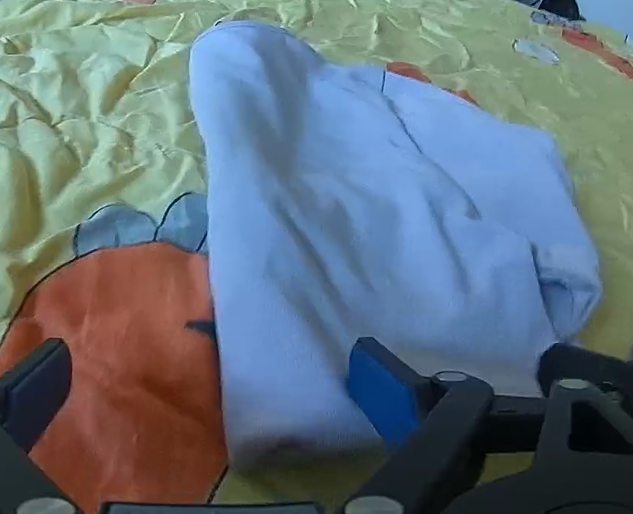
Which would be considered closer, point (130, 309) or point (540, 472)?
point (540, 472)

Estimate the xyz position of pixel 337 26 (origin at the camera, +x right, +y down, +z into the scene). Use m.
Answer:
(0.024, -0.202, 0.467)

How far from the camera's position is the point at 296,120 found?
275mm

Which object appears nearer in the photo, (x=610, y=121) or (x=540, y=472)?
(x=540, y=472)

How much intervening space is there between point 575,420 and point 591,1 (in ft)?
7.144

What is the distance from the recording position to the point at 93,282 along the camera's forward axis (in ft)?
0.664

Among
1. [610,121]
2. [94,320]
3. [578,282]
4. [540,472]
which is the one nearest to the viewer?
[540,472]

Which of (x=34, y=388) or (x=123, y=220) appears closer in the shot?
(x=34, y=388)

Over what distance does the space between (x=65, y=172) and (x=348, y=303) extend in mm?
149

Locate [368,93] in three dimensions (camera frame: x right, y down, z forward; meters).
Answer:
(0.031, -0.091, 0.306)

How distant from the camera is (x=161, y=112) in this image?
30.0 centimetres

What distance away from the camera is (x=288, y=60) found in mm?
308

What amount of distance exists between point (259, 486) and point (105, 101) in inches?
9.25

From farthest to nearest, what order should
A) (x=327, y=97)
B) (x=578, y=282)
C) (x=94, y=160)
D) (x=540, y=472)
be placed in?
(x=327, y=97) → (x=94, y=160) → (x=578, y=282) → (x=540, y=472)

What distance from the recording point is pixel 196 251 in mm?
228

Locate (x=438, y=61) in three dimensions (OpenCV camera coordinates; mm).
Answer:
(108, -161, 447)

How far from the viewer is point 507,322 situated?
0.208 metres

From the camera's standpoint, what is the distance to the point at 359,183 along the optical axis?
9.90 inches

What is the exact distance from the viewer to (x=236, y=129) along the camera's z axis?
0.235 meters

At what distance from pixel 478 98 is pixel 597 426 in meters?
0.353

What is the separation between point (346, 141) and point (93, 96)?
15.1 centimetres

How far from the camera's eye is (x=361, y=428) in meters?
0.158

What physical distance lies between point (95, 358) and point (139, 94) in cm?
18.8
